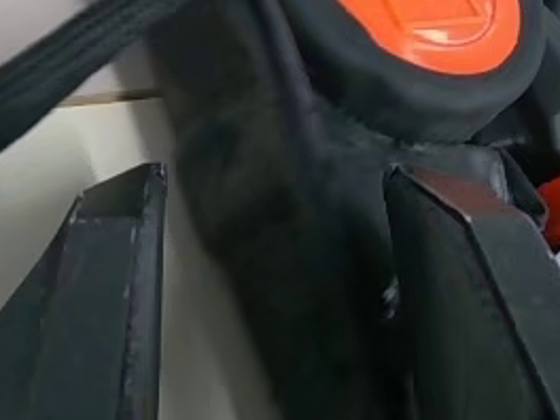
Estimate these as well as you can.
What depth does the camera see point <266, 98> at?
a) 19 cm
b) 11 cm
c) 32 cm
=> b
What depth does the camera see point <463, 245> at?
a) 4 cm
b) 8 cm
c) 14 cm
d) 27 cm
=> b
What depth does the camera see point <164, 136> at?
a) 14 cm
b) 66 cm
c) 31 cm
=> a
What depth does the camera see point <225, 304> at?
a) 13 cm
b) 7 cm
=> a
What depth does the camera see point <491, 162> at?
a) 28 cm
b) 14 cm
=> b
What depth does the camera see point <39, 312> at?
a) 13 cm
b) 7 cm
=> b
